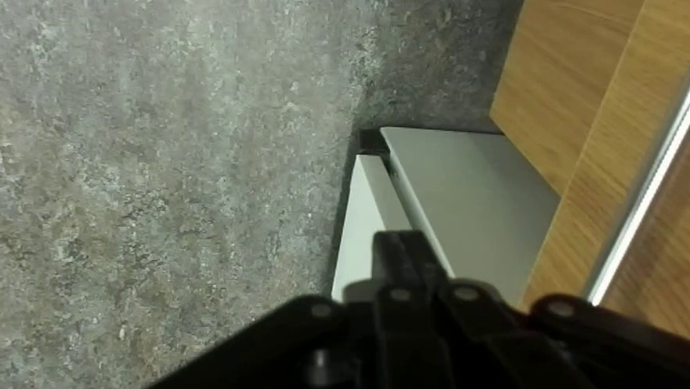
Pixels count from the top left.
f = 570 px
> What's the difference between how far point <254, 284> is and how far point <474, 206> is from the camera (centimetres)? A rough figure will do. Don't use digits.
Thirty-four centimetres
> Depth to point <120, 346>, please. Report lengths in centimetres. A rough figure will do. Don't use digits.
One hundred nineteen centimetres
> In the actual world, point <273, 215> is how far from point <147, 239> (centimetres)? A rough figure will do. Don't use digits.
Twenty-five centimetres
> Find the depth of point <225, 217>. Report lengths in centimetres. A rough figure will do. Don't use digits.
One hundred five centimetres
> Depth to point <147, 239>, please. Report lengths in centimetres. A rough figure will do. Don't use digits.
One hundred six centimetres
